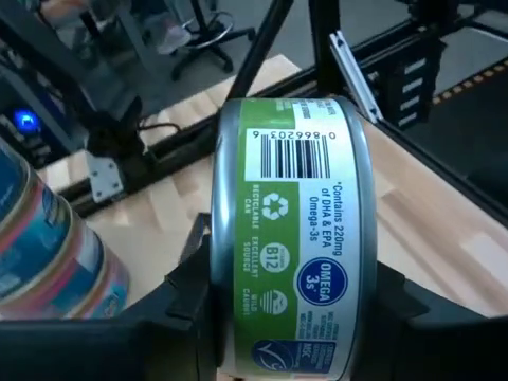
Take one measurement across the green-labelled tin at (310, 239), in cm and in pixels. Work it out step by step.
Physical size ≈ 3.1 cm
Opposite edges: (213, 239), (375, 239)
Size in the image = 375 - 213 = 162 px
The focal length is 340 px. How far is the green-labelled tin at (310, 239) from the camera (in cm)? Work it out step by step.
Distance = focal length × physical size / size in the image = 340 × 3.1 / 162 = 6.5 cm
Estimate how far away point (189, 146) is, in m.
0.57
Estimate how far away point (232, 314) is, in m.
0.07
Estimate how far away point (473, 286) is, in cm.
35.1
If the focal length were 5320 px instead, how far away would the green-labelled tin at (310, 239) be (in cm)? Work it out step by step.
Distance = focal length × physical size / size in the image = 5320 × 3.1 / 162 = 101.8 cm
